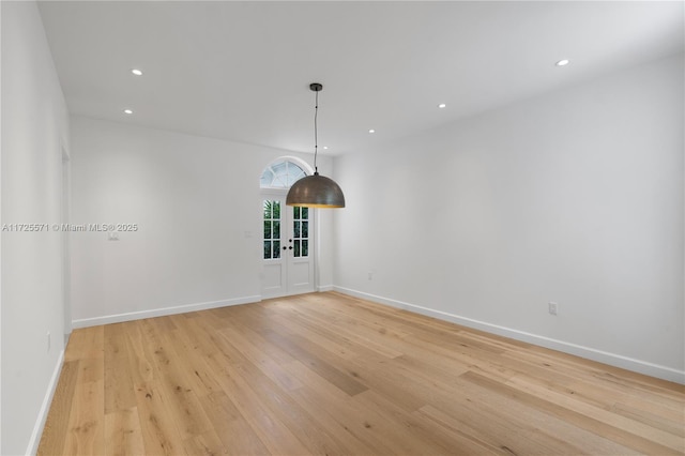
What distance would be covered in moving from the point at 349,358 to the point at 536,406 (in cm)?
164

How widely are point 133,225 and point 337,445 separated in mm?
4219

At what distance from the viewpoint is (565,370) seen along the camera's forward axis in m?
2.96

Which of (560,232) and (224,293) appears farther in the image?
(224,293)

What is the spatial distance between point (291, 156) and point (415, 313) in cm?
364

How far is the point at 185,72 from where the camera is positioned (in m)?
3.00

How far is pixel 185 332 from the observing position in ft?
13.3

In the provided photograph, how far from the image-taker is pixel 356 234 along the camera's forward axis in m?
6.14

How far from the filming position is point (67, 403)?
8.00 ft

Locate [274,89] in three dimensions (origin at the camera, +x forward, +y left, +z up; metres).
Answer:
(3.38, 0.72, 1.47)

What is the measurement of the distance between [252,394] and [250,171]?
3967 mm

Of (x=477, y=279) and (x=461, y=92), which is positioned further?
(x=477, y=279)

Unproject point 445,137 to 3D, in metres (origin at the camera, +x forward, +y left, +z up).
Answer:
(4.55, -1.48, 1.29)

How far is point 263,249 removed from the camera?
19.5ft

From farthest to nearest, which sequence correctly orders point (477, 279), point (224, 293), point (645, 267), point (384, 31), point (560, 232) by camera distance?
point (224, 293) → point (477, 279) → point (560, 232) → point (645, 267) → point (384, 31)

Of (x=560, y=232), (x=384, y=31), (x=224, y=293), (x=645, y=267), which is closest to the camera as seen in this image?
(x=384, y=31)

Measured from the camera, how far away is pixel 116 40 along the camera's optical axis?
2.49 m

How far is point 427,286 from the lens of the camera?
189 inches

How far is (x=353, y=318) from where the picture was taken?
4.68m

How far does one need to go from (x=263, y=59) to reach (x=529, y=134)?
299 cm

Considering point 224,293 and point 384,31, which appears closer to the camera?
point 384,31

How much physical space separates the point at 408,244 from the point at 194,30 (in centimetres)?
391

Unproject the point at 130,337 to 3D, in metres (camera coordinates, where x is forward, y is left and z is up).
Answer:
(3.84, 2.56, -1.32)
